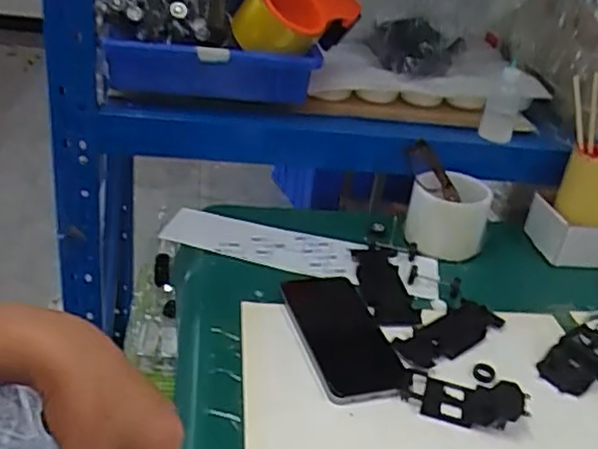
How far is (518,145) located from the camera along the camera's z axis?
0.796 metres

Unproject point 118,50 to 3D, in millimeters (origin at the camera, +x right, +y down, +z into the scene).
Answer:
(-197, -189, 720)

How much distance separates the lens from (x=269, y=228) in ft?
2.452

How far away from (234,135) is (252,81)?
0.068m

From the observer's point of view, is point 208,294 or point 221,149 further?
point 221,149

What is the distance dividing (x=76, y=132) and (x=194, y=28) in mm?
182

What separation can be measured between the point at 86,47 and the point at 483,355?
1.765ft

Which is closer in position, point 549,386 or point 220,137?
point 549,386

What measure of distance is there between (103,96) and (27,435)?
614mm

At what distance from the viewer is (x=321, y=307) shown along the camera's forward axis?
2.098 feet

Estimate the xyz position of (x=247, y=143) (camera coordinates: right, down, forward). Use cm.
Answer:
(-6.0, -9.5, 77.3)

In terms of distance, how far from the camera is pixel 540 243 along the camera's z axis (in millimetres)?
763

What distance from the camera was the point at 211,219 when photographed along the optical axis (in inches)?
29.59

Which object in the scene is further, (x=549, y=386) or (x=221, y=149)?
(x=221, y=149)

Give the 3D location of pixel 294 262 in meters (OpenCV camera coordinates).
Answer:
(-0.004, 0.040, 0.696)

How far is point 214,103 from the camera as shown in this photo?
0.770 meters

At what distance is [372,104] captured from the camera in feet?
2.733

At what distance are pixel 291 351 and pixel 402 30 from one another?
1.611 ft

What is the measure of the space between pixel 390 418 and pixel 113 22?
0.588m

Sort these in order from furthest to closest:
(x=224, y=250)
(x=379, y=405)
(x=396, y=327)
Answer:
(x=224, y=250) → (x=396, y=327) → (x=379, y=405)

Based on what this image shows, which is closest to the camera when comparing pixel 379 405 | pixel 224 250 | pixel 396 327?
pixel 379 405

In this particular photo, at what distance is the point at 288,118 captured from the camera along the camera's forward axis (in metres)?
0.779

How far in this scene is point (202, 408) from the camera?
0.505 meters
